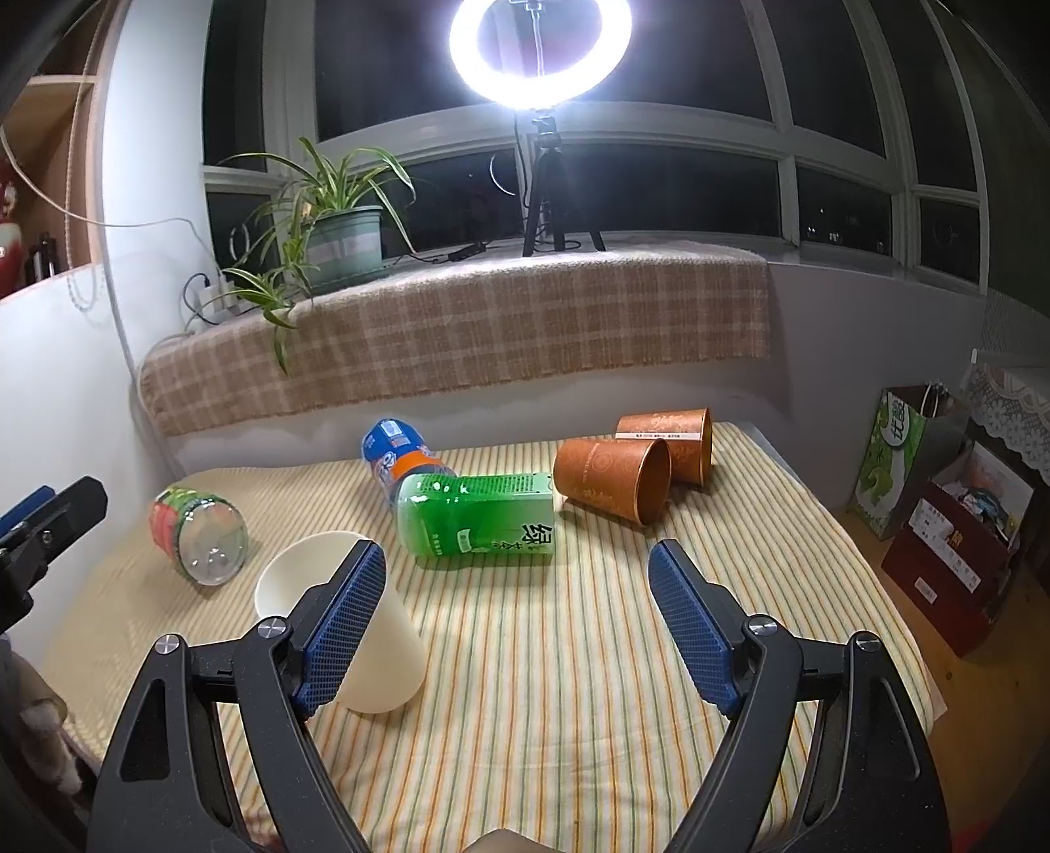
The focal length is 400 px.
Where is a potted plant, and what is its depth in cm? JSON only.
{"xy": [333, 199], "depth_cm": 47.3}
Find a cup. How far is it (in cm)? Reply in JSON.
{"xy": [621, 478], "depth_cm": 29.4}
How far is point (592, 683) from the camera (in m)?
0.203
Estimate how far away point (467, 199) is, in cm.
103.4
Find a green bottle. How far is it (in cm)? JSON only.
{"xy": [446, 516], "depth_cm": 28.2}
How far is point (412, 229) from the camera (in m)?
1.073
